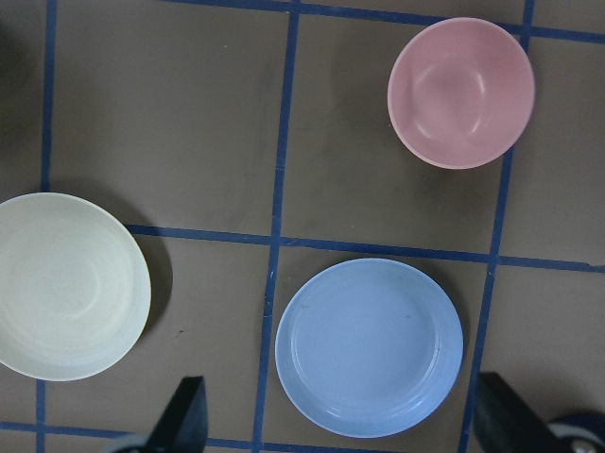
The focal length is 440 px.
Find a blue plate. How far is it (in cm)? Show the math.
Location: (369, 346)
Opposite edges: (274, 348), (462, 348)
Size in the image = 462 - 274 = 188 px
True size ≈ 20.1 cm
Depth = focal length * true size / size in the image = 440 * 20.1 / 188 = 47.0 cm
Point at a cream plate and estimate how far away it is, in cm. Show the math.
Location: (65, 286)
Opposite edges: (75, 197), (75, 379)
Size in the image = 379 - 197 = 182 px
True size ≈ 19.6 cm
Depth = focal length * true size / size in the image = 440 * 19.6 / 182 = 47.4 cm
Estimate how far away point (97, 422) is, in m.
0.495
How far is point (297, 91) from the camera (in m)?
0.452
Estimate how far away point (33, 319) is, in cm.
47.1
